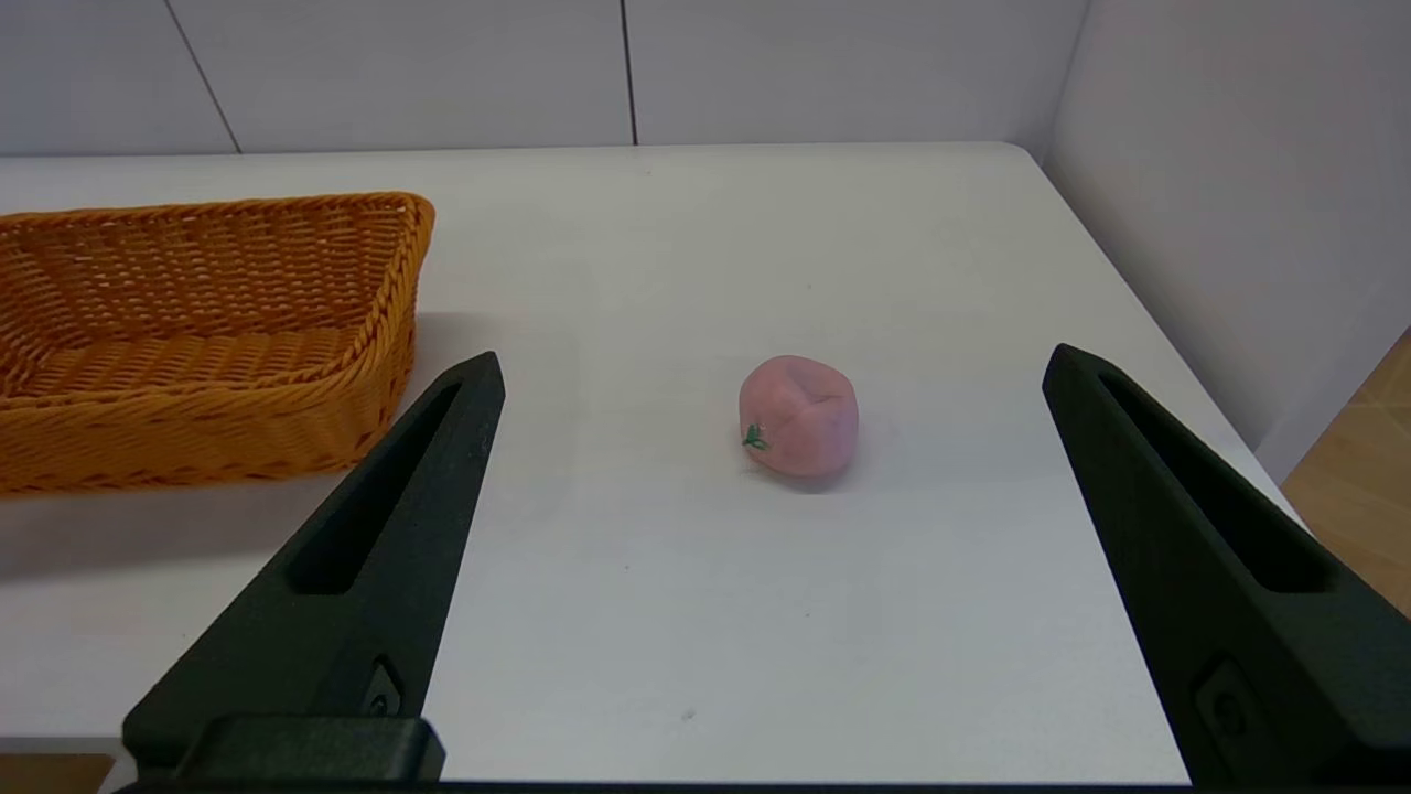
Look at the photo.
- What's the distance from my viewpoint to the basket (centimetres)?
- 47.5 cm.
- With the gripper opened to 4.7 cm, will the peach fit between the fingers?
- no
- Distance of the peach from the lens (centimetres)?
- It's about 35.3 cm away.
